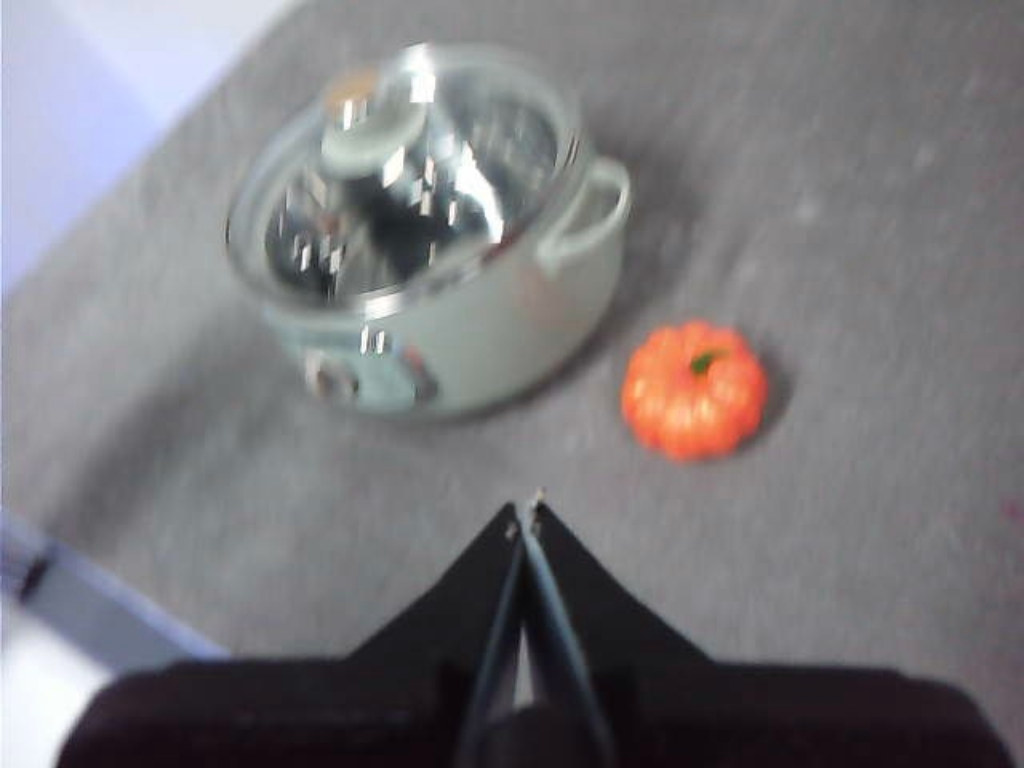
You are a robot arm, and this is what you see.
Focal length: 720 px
From the camera's view, is it untrue that the orange pumpkin is not to the right of the lid?
[a] yes
[b] no
[a]
Suppose a hand passes sideways just in front of the lens, blocking the orange pumpkin earlier than the lid. From which side, right or left, did it enter?
[a] right
[b] left
[a]
Which of the pot near (424, 231) or the orange pumpkin would need the larger backdrop to be photographed in full?
[a] the orange pumpkin
[b] the pot
[b]
Which would need the smaller protective sleeve, the pot near (424, 231) or the orange pumpkin?
[a] the orange pumpkin
[b] the pot
[a]
